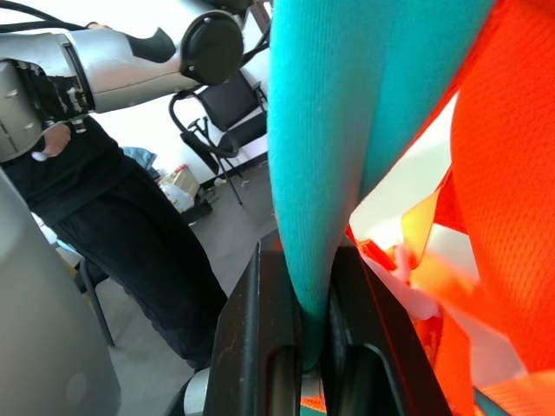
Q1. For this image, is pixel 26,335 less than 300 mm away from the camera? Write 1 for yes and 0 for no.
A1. 1

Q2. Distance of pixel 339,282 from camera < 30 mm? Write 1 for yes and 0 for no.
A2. 0

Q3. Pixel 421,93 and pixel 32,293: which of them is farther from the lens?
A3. pixel 32,293

